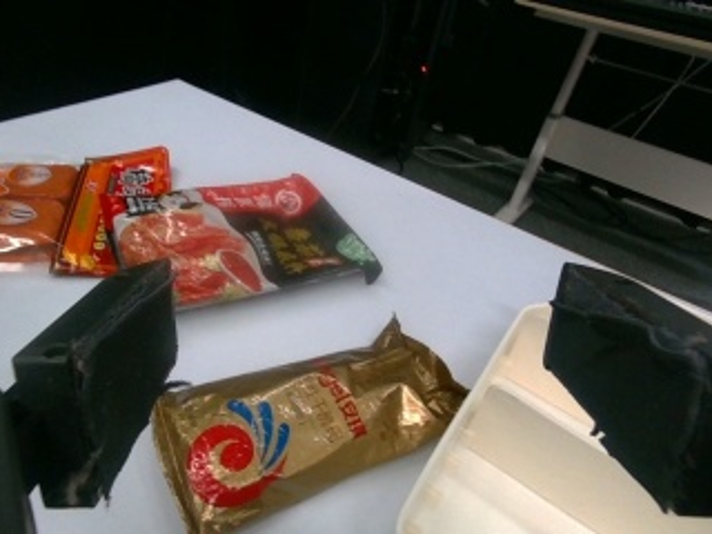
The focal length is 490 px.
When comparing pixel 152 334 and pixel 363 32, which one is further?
pixel 363 32

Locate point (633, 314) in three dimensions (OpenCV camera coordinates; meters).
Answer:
(0.043, 0.007, 0.079)

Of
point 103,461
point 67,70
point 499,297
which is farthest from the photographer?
point 67,70

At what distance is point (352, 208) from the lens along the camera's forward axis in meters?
0.519

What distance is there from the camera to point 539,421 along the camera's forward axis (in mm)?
271

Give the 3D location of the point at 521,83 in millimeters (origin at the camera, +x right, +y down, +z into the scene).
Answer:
(696, -778, 2111)

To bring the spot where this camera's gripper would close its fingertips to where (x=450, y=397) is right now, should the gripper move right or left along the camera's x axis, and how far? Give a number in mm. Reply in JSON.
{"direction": "right", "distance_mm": 60}

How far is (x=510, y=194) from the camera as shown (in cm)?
203.0

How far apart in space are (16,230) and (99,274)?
7.7cm

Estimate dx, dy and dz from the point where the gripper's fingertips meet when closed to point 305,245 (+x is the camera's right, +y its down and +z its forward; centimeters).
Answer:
(-4.3, -2.5, 31.4)

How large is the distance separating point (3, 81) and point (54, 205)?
948mm

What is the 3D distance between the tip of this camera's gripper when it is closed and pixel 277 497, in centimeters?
18.3

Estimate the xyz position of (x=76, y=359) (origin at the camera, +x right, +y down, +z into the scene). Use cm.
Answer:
(-3.6, 1.2, 5.9)

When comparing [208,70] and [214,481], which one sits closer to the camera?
[214,481]

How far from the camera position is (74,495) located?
6.3 centimetres

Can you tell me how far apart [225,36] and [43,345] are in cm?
166.8

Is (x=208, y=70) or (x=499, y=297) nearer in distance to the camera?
(x=499, y=297)

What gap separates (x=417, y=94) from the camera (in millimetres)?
1818

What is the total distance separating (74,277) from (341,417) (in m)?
0.242

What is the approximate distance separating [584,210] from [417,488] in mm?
2040

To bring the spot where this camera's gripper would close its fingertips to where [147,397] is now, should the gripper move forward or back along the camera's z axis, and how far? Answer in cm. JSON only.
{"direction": "back", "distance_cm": 3.5}

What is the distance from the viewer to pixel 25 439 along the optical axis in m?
0.058

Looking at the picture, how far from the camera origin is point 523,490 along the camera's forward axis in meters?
0.294

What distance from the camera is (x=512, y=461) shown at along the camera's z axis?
293 millimetres

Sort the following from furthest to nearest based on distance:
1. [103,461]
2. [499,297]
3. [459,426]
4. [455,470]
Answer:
1. [499,297]
2. [455,470]
3. [459,426]
4. [103,461]

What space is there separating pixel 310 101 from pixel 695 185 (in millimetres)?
1235

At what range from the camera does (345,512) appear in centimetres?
26.6
